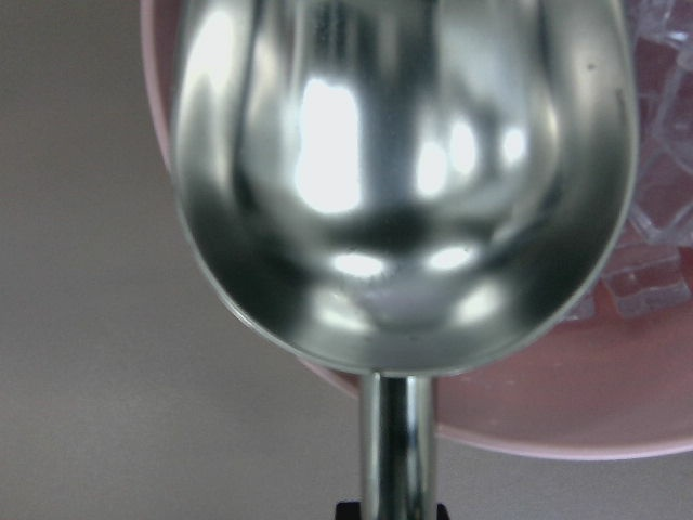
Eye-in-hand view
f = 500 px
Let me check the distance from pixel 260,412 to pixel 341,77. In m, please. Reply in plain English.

0.159 m or so.

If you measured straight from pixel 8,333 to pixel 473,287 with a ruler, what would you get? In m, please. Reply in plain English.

~0.224 m

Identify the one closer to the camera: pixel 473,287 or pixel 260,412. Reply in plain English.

Pixel 473,287 is the nearer one.

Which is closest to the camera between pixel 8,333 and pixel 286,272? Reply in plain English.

Pixel 286,272 is nearer the lens.

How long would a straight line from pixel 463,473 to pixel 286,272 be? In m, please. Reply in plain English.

Close to 0.153 m.

